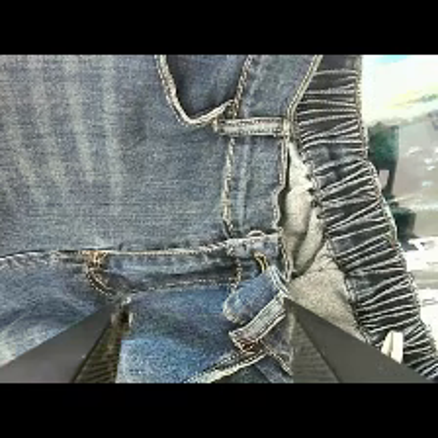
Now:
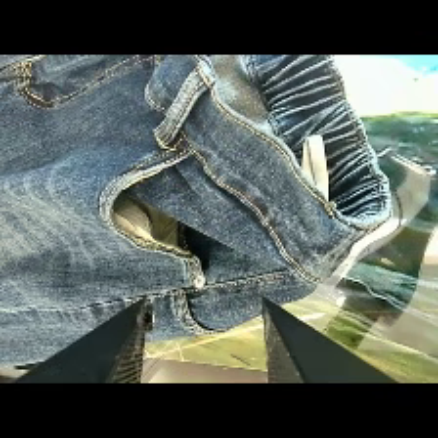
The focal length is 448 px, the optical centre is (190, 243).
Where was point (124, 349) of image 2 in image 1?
on the gripper
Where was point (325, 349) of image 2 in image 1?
on the gripper
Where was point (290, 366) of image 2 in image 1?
on the gripper
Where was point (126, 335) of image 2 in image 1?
on the gripper
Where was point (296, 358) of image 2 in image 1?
on the gripper
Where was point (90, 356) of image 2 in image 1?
on the gripper
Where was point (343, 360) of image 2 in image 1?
on the gripper
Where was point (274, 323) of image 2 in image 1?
on the gripper
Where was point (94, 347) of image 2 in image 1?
on the gripper
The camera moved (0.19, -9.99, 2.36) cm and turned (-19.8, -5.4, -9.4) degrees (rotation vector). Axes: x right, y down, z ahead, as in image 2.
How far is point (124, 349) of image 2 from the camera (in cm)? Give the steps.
Match in image 1: it moves with the camera, so can't triangulate
Depth ≈ 15.0 cm
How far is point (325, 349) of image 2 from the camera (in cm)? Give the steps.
Match in image 1: it moves with the camera, so can't triangulate
Depth ≈ 14.2 cm
